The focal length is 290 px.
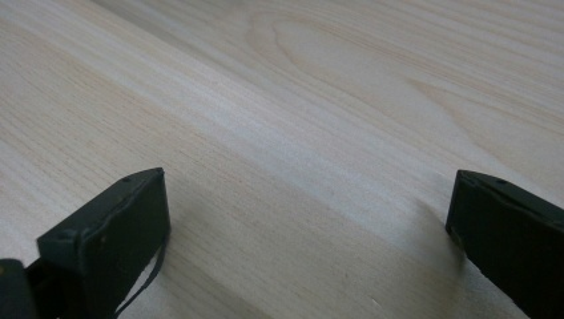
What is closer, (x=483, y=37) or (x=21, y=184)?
(x=21, y=184)

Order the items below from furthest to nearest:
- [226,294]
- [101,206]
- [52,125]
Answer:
1. [52,125]
2. [226,294]
3. [101,206]

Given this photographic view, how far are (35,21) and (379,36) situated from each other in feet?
0.57

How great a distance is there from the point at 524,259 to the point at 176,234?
0.10 meters

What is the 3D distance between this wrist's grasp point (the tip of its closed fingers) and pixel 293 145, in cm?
1.3

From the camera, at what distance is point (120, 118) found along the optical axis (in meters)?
0.12

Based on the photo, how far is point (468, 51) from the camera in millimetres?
136

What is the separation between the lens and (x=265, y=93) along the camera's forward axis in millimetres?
124

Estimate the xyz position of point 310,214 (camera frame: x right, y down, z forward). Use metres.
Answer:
(0.010, 0.019, 0.100)

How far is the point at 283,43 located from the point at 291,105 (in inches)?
1.47

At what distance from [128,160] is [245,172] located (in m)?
0.04

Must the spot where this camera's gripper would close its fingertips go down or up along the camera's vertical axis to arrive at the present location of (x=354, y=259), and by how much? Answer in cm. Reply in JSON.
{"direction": "down", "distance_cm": 2.6}

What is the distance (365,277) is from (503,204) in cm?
4.4

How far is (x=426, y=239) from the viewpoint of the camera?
0.10 metres

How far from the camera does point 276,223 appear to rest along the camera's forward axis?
0.324 ft

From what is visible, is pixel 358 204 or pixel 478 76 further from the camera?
pixel 478 76

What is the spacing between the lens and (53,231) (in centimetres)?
5.5

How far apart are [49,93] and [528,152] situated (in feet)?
0.65

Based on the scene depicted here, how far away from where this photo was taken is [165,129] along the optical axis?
0.381 ft

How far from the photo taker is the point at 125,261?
0.07m

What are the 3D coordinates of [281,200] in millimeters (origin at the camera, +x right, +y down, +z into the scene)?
(0, 14, 103)

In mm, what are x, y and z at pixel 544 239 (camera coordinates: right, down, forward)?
(53, 16, 58)

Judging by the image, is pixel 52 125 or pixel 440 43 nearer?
pixel 52 125

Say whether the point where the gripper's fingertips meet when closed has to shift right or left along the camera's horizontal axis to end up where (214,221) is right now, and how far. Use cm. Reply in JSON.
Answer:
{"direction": "left", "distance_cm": 3.2}

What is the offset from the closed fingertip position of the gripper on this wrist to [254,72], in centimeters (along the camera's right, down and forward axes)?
(-2.1, -4.5, 1.7)

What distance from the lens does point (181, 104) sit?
4.79 inches

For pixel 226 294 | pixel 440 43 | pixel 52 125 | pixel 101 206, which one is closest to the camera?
pixel 101 206
